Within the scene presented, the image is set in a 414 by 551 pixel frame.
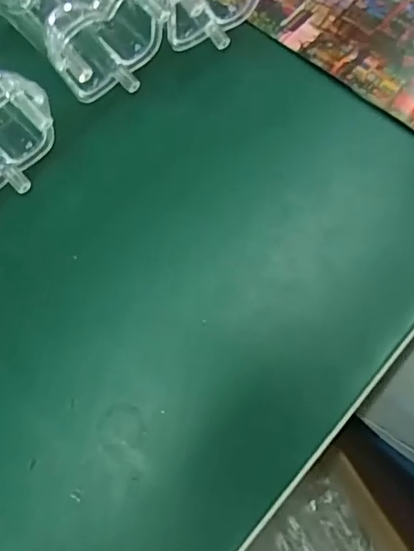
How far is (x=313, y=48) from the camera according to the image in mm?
250

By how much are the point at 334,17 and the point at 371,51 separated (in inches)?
1.04

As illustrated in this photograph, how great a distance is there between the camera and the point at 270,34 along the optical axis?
0.836 ft

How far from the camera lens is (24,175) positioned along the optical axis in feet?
0.770

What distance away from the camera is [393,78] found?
244mm

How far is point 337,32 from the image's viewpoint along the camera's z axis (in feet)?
0.827

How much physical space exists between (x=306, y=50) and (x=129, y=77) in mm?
84

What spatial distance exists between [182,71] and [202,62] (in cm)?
1.0

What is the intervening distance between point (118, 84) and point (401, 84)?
0.420 feet

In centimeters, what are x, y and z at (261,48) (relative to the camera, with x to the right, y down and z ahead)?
(2.6, -10.9, 25.4)

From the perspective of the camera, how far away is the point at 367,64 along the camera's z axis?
0.245 m

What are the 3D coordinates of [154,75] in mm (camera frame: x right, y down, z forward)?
(-24, -94, 248)

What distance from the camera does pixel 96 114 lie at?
0.799 ft

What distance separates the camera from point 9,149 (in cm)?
23.0

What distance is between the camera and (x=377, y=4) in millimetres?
257

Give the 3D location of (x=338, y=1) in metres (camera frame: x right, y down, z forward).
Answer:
(0.064, -0.134, 0.258)
